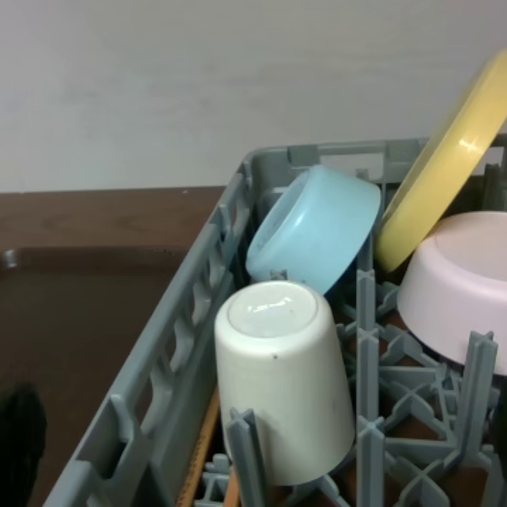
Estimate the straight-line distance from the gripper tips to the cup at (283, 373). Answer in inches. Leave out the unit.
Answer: 4.3
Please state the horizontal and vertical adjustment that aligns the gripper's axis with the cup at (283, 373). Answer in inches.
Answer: right: 0.4, down: 2.4
